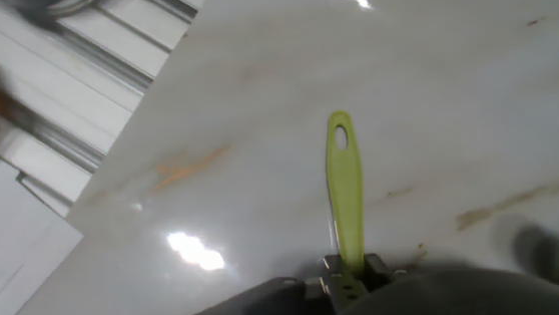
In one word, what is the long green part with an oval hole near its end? Handle
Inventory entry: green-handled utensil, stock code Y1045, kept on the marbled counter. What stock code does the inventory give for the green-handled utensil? The stock code for the green-handled utensil is Y1045.
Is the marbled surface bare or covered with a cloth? The marbled surface is bare, with no cloth over it.
What distance separates the pale green handle at (343, 185) from the camera? No need to be exact. 216mm
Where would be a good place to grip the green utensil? By its long handle.
Find the distance between the table at (449, 99) and the camera. No need to be exact. 240mm
